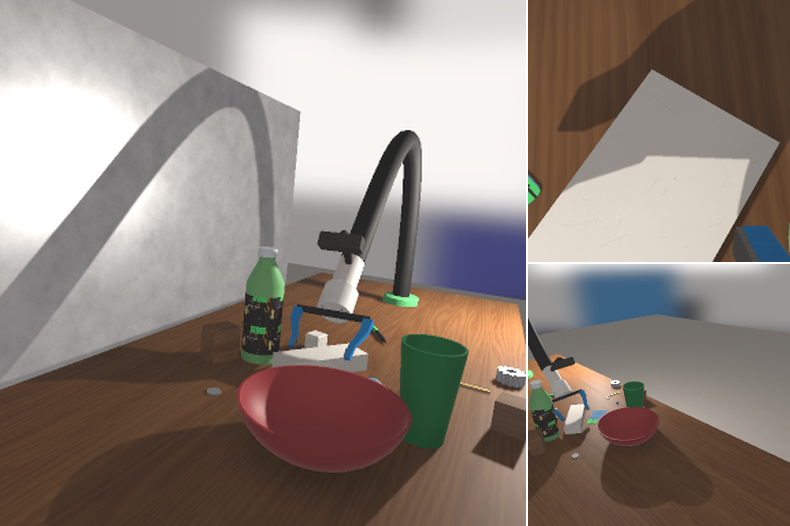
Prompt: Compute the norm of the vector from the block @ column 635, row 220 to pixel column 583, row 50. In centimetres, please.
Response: 8.5 centimeters

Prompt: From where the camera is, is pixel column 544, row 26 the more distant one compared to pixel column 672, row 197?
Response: Yes

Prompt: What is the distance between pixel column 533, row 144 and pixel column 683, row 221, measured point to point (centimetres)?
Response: 6.7 centimeters

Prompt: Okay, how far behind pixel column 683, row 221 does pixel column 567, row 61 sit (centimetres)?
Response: 4.7 centimeters

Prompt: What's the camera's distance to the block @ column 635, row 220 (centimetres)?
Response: 16.2 centimeters

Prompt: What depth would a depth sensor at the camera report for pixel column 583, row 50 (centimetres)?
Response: 21.5 centimeters

